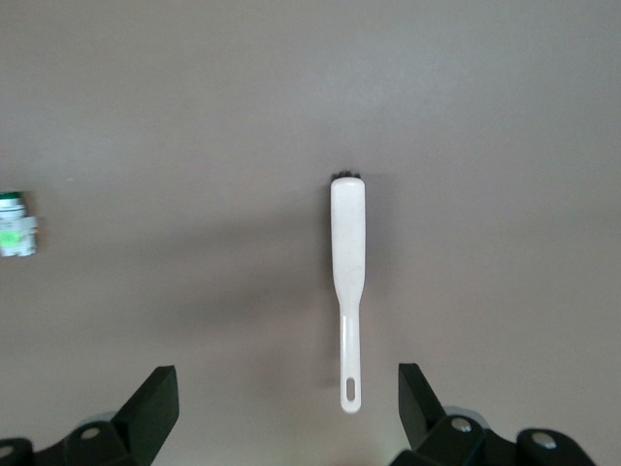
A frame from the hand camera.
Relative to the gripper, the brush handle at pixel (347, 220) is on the right.
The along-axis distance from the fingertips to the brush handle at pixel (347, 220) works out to 27.5 cm.
